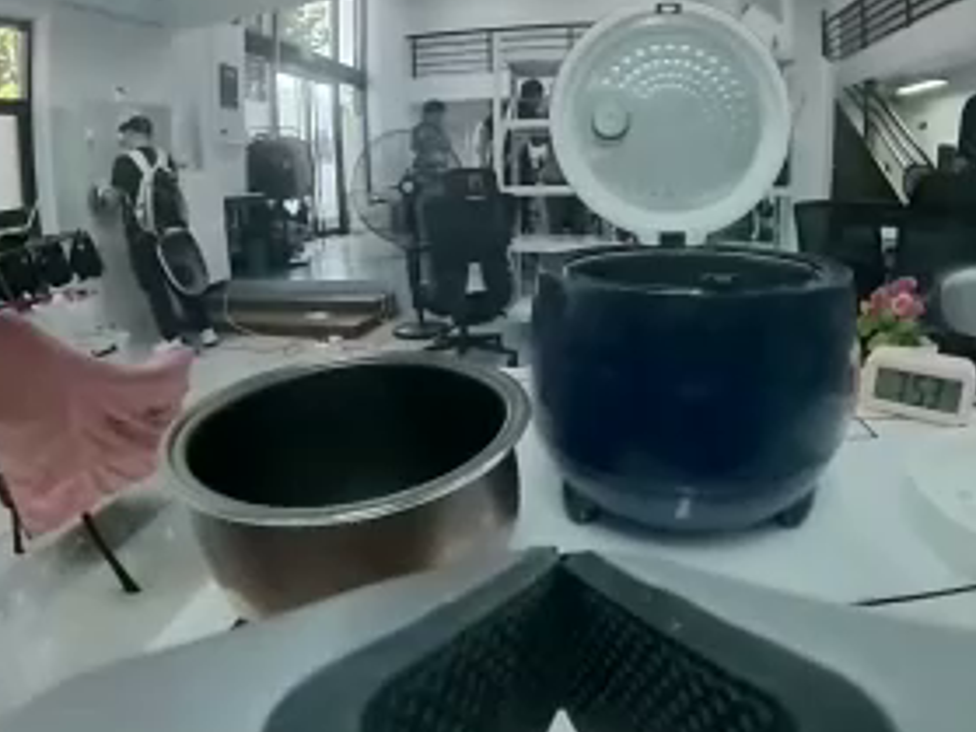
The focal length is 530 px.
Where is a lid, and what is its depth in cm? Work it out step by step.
Position in the image: (669, 113)
Endpoints: (550, 120), (788, 120)
Size in the image = 788 - 550 = 238 px
Actual size ~ 26.6 cm
Distance from the camera = focal length * actual size / size in the image = 530 * 26.6 / 238 = 59.2 cm
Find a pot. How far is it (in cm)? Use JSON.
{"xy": [690, 373], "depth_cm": 36.2}
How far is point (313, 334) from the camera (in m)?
3.53
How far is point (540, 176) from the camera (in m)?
3.85
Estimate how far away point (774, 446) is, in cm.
37.1
